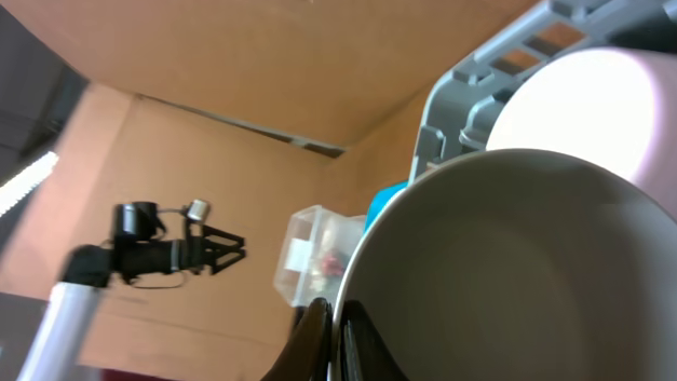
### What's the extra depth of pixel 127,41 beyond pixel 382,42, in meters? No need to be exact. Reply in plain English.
Just about 0.21 metres.

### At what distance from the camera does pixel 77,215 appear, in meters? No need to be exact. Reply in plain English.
1.03 metres from the camera.

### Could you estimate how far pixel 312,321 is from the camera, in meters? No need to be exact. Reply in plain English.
0.08 metres or so.

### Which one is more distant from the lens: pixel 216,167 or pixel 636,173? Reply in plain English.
Pixel 216,167 is farther.

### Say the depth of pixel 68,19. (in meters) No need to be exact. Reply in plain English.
It's 0.68 metres away.

